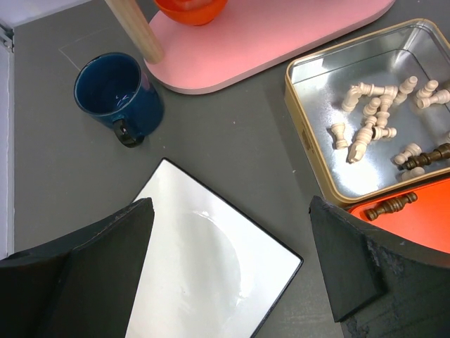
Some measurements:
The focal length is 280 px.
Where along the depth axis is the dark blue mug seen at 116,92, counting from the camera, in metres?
approx. 0.389 m
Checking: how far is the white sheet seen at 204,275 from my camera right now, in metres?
approx. 0.319 m
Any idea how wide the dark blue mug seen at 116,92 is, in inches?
approx. 3.1 in
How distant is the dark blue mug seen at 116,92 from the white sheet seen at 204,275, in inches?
approx. 10.9 in
